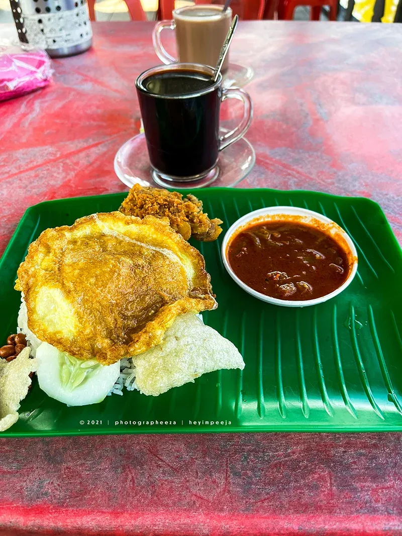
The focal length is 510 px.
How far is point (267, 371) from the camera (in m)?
0.309
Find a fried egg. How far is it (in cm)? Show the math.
Location: (110, 286)
Edges: (25, 298), (208, 274)
Size in pixels = √((208 - 25)² + (298 - 274)²) = 185 px
True size ≈ 11.4 cm
Distance from the camera = focal length × true size / size in pixels = 510 × 11.4 / 185 = 31.4 cm
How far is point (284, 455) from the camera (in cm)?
28.0
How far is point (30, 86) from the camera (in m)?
0.587
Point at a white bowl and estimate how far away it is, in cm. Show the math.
Location: (300, 219)
Edges: (225, 234), (357, 258)
Size in pixels = √((357 - 225)² + (258 - 234)²) = 134 px
True size ≈ 10.1 cm
Distance from the camera = focal length × true size / size in pixels = 510 × 10.1 / 134 = 38.4 cm
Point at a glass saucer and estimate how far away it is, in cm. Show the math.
Location: (147, 176)
Edges: (114, 167), (254, 165)
Size in pixels = √((254 - 114)² + (167 - 165)²) = 140 px
True size ≈ 12.9 cm
Distance from the camera = focal length × true size / size in pixels = 510 × 12.9 / 140 = 47.0 cm
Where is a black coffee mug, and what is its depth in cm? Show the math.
Location: (186, 121)
Edges: (182, 63), (190, 180)
Size in pixels = √((190 - 182)² + (180 - 63)²) = 117 px
True size ≈ 9.5 cm
Distance from the camera = focal length × true size / size in pixels = 510 × 9.5 / 117 = 41.4 cm
